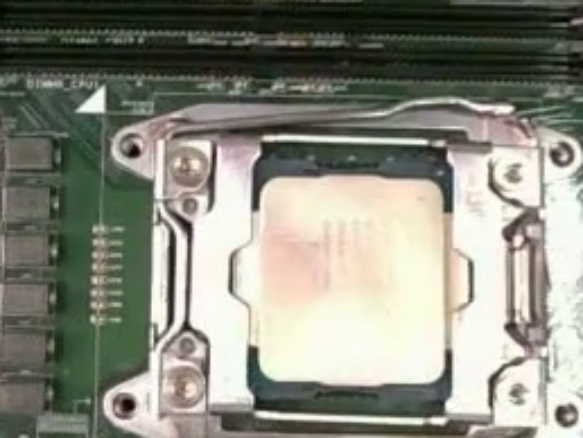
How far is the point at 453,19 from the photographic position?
0.199 metres

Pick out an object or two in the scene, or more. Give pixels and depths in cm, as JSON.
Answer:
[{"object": "cpu cover", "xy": [193, 276], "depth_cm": 18.9}]

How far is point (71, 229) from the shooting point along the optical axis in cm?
19.2

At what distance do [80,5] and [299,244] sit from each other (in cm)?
7.1

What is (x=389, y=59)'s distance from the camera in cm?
19.8

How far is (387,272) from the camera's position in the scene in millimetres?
190

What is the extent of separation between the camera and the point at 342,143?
0.632 ft

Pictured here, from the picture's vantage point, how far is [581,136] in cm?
20.4

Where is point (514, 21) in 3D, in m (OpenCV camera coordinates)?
(0.048, -0.043, 0.200)

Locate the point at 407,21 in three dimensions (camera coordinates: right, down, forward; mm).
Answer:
(25, -43, 198)

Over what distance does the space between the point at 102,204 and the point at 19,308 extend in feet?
0.094

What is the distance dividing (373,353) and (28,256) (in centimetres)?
7.5

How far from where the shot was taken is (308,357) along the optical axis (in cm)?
18.7

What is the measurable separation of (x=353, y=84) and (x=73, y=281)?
0.245 feet

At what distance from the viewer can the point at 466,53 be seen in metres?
0.200
